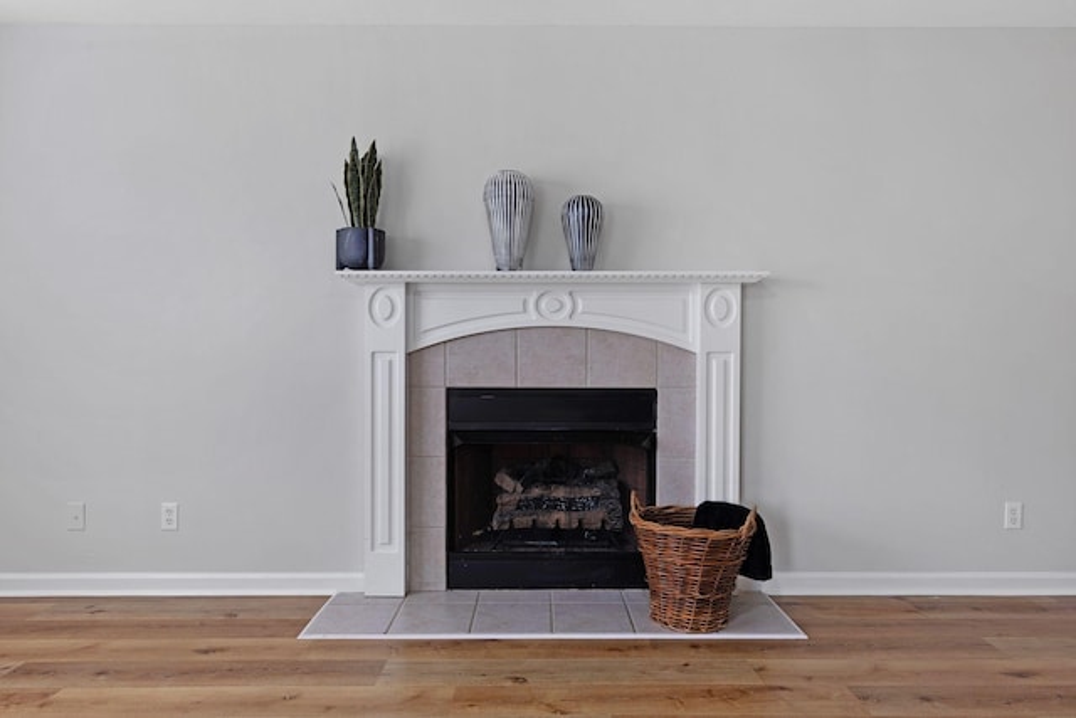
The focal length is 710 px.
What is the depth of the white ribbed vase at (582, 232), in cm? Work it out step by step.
Opposite edges: (582, 194), (582, 271)
Actual size ~ 30.2 cm
Size in the image = 271 - 194 = 77 px
Distance from the camera = focal length * actual size / size in the image = 710 * 30.2 / 77 = 278.5 cm
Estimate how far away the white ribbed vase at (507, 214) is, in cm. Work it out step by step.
Opposite edges: (507, 169), (507, 271)
Actual size ~ 40.0 cm
Size in the image = 271 - 169 = 102 px
Distance from the camera = focal length * actual size / size in the image = 710 * 40.0 / 102 = 278.4 cm
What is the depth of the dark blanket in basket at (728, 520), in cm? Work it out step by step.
Opposite edges: (699, 504), (771, 578)
Actual size ~ 39.2 cm
Size in the image = sqrt((771 - 699)**2 + (578 - 504)**2) = 103 px
Distance from the camera = focal length * actual size / size in the image = 710 * 39.2 / 103 = 270.2 cm
